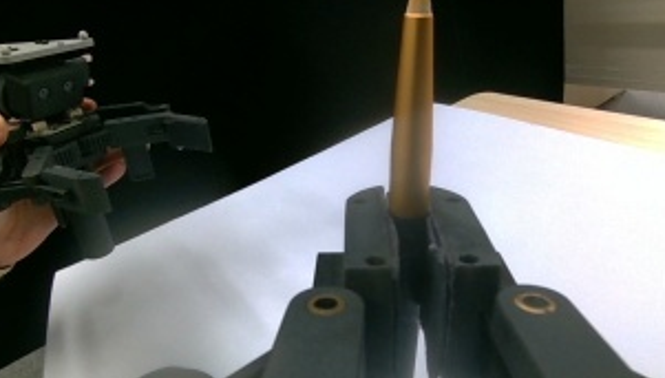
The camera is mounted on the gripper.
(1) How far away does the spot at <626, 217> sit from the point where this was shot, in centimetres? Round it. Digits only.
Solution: 33
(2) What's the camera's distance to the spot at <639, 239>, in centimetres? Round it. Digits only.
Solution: 31
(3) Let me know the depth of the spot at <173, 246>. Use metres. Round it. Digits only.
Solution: 0.50
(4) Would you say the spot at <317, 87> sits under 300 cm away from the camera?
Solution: Yes.
